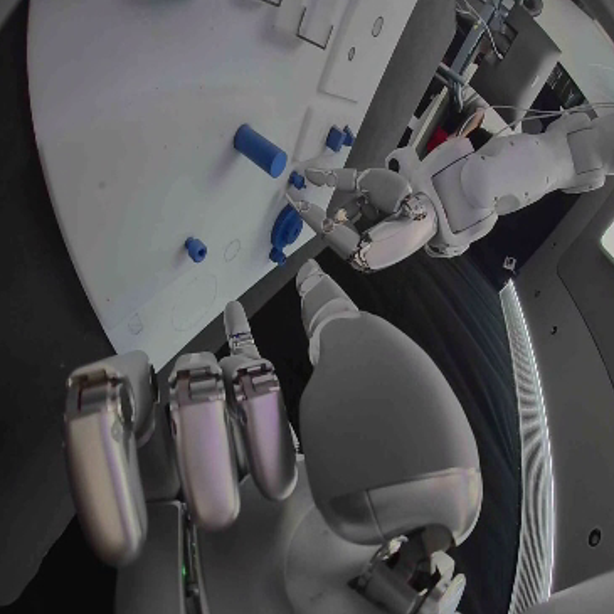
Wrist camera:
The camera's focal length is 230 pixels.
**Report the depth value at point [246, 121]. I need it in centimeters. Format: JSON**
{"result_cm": 13.9}

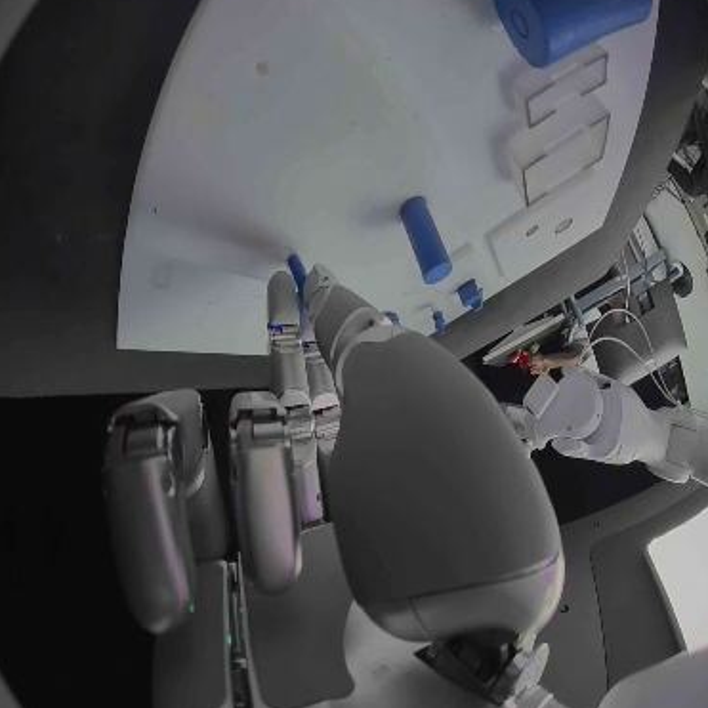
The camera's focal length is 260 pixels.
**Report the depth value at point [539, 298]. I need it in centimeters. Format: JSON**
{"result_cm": 45.9}

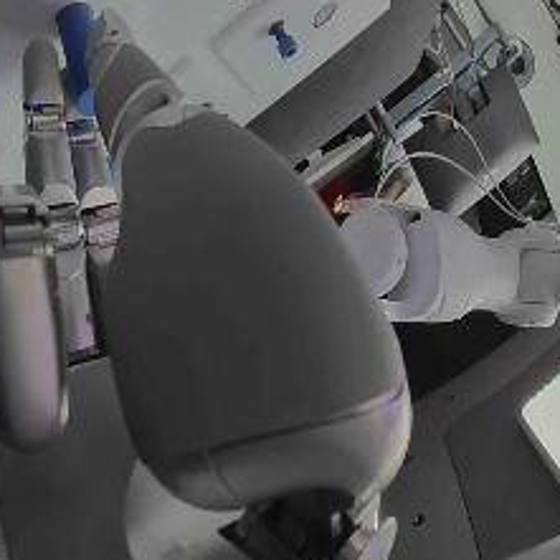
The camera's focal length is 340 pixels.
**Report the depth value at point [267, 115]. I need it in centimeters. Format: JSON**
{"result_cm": 38.0}

